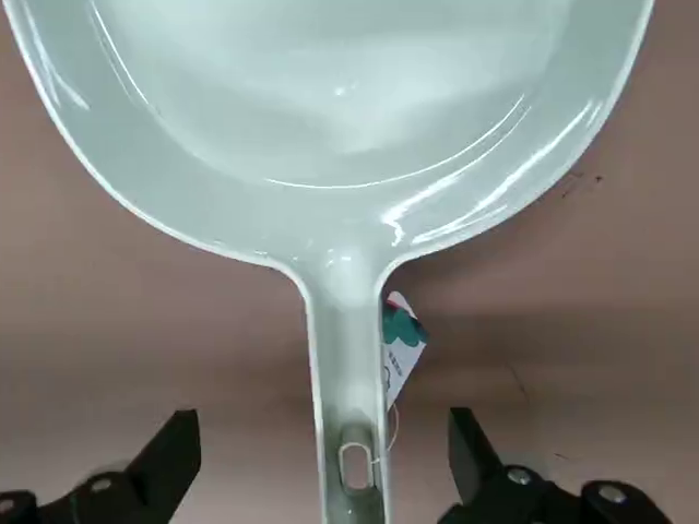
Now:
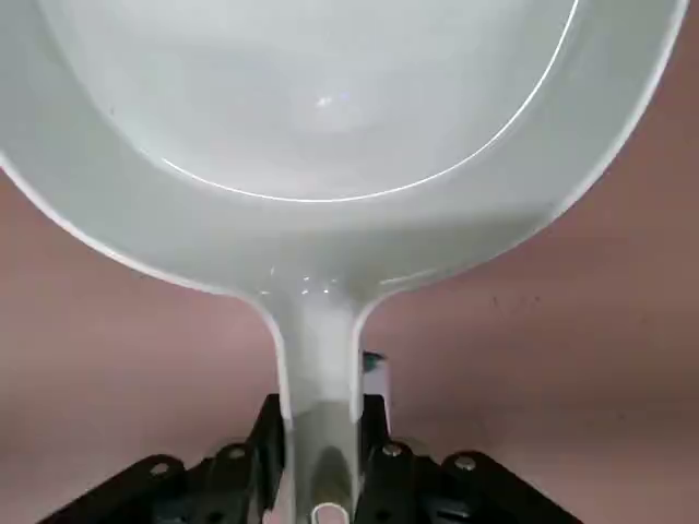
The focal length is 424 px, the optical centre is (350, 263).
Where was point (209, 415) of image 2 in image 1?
[165, 337]
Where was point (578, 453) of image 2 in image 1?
[650, 431]
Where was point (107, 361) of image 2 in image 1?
[39, 247]
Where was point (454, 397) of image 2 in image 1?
[484, 329]
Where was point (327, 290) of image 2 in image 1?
moved
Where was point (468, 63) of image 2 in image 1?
out of view
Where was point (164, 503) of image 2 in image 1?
on the gripper
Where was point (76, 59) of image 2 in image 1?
out of view
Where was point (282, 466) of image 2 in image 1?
on the gripper
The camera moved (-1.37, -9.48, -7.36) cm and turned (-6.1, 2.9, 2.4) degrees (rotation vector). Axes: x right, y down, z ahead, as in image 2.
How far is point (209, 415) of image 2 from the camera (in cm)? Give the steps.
In image 1: (165, 337)
Lens distortion: small
Without the rotation = (165, 337) rotated by (6.1, -2.9, -2.4) degrees = (144, 301)
Parallax in y = 301 - 415 = -114 px
Pixels from centre = 301 - 263 = 38 px
Depth = (focal length · move down - pixels from centre · move ahead) / parallax = (424 · (-9.48) - 38 · (-7.36)) / (-114) = (-4019.52 - (-279.68)) / (-114) = -3739.84 / (-114) = 32.8 cm
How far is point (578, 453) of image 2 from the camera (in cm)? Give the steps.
In image 1: (650, 431)
Lens distortion: small
Without the rotation = (650, 431) rotated by (6.1, -2.9, -2.4) degrees = (615, 365)
Parallax in y = 365 - 453 = -88 px
Pixels from centre = 365 - 263 = 102 px
Depth = (focal length · move down - pixels from centre · move ahead) / parallax = (424 · (-9.48) - 102 · (-7.36)) / (-88) = (-4019.52 - (-750.72)) / (-88) = -3268.8 / (-88) = 37.1 cm
